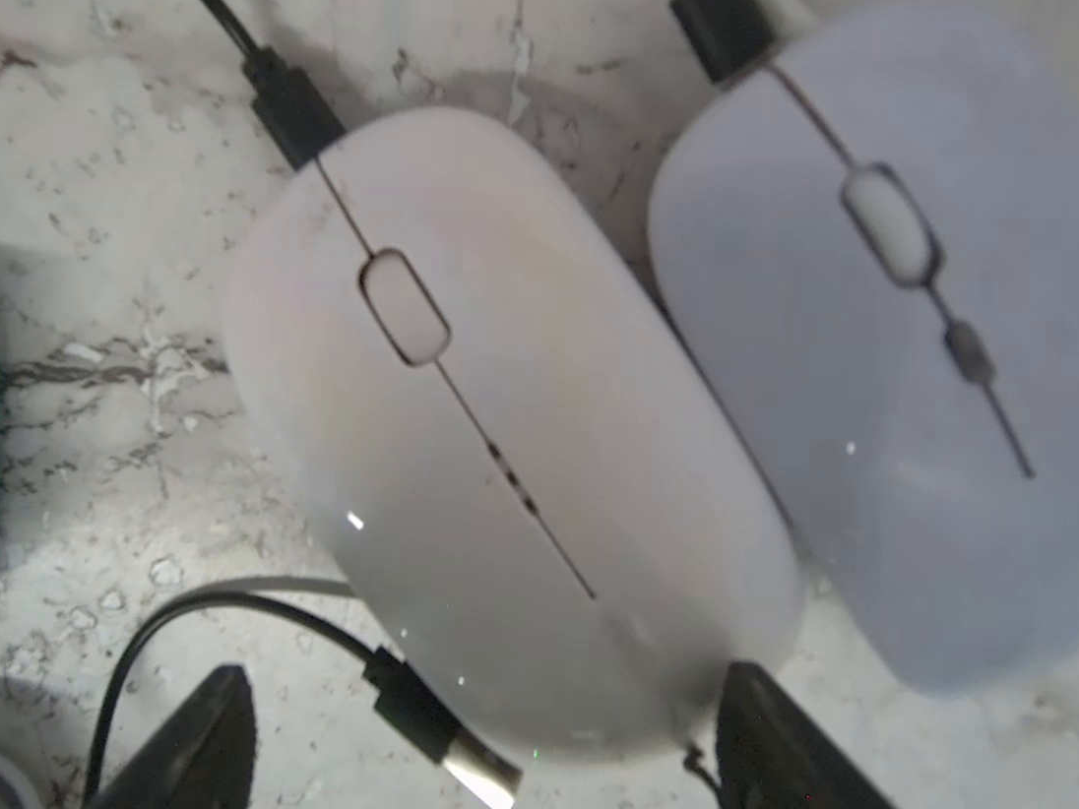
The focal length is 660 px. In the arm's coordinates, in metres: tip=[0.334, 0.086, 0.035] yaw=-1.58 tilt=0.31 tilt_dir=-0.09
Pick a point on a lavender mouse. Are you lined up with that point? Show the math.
Lavender mouse: pixel (938, 338)
Spot straight below the gripper: (471, 708)
Error right in the image ≈ 0.064 m
Error up in the image ≈ 0.052 m
Image right, in the arm's axes = (cos(yaw), sin(yaw)) = (cos(-1.58), sin(-1.58)) = (-0.009, -1.000)
Image up, in the arm's axes = (-sin(yaw), cos(yaw)) = (1.000, -0.009)
Move = error right × image right + error up × image up = 0.064 × (-0.009, -1.000) + 0.052 × (1.000, -0.009) = (0.051, -0.064) m
Goal = tip + move = (0.334, 0.086) + (0.051, -0.064) = (0.385, 0.022) m
Length of the move = √(0.051² + (-0.064)²) = 0.082 m
Lined up (within 0.02 m)? 0.082 ≥ 0.02, so no
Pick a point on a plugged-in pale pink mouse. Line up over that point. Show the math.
Plugged-in pale pink mouse: pixel (499, 442)
Spot straight below the gripper: (471, 708)
Error right in the image ≈ 0.004 m
Error up in the image ≈ 0.037 m
Image right, in the arm's axes = (cos(yaw), sin(yaw)) = (cos(-1.58), sin(-1.58)) = (-0.009, -1.000)
Image up, in the arm's axes = (-sin(yaw), cos(yaw)) = (1.000, -0.009)
Move = error right × image right + error up × image up = 0.004 × (-0.009, -1.000) + 0.037 × (1.000, -0.009) = (0.037, -0.004) m
Goal = tip + move = (0.334, 0.086) + (0.037, -0.004) = (0.371, 0.082) m
Length of the move = √(0.037² + (-0.004)²) = 0.037 m
Lined up to begin with (within 0.02 m)? 0.037 ≥ 0.02, so no
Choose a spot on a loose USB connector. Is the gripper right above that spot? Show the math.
Loose USB connector: pixel (464, 755)
Spot straight below the gripper: (471, 708)
Error right in the image ≈ -0.001 m
Error up in the image ≈ -0.014 m
Image right, in the arm's axes = (cos(yaw), sin(yaw)) = (cos(-1.58), sin(-1.58)) = (-0.009, -1.000)
Image up, in the arm's axes = (-sin(yaw), cos(yaw)) = (1.000, -0.009)
Move = error right × image right + error up × image up = -0.001 × (-0.009, -1.000) + (-0.014) × (1.000, -0.009) = (-0.014, 0.001) m
Goal = tip + move = (0.334, 0.086) + (-0.014, 0.001) = (0.320, 0.087) m
Length of the move = √((-0.014)² + 0.001²) = 0.014 m
Lined up (within 0.02 m)? 0.014 < 0.02, so yes
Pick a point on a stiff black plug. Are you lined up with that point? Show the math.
Stiff black plug: pixel (294, 102)
Spot straight below the gripper: (471, 708)
Error right in the image ≈ -0.028 m
Error up in the image ≈ 0.082 m
Image right, in the arm's axes = (cos(yaw), sin(yaw)) = (cos(-1.58), sin(-1.58)) = (-0.009, -1.000)
Image up, in the arm's axes = (-sin(yaw), cos(yaw)) = (1.000, -0.009)
Move = error right × image right + error up × image up = -0.028 × (-0.009, -1.000) + 0.082 × (1.000, -0.009) = (0.082, 0.027) m
Goal = tip + move = (0.334, 0.086) + (0.082, 0.027) = (0.416, 0.113) m
Length of the move = √(0.082² + 0.027²) = 0.086 m
Lined up (within 0.02 m)? 0.086 ≥ 0.02, so no
